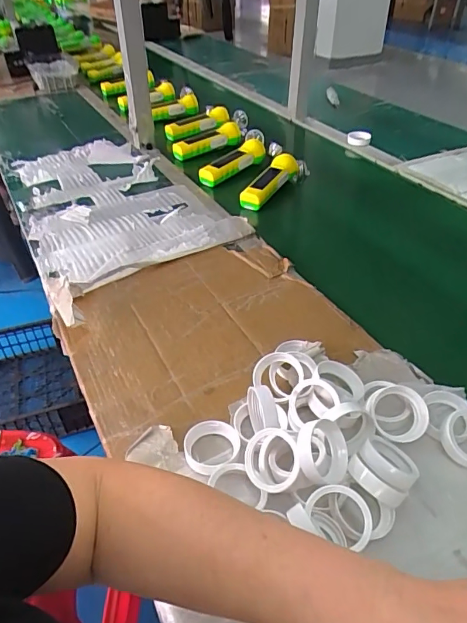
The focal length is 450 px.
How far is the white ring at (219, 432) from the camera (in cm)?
44.1
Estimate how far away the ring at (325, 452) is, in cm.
39.4
